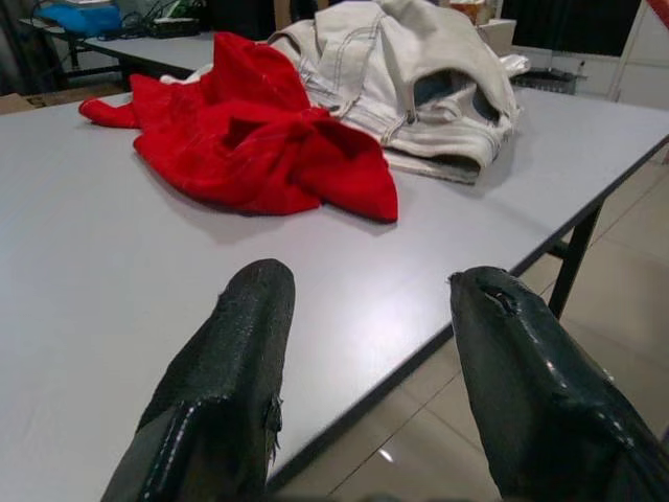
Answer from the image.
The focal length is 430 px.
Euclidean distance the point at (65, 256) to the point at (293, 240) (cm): 17
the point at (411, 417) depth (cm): 99
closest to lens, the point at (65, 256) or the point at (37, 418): point at (37, 418)
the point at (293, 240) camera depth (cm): 32
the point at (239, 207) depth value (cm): 35
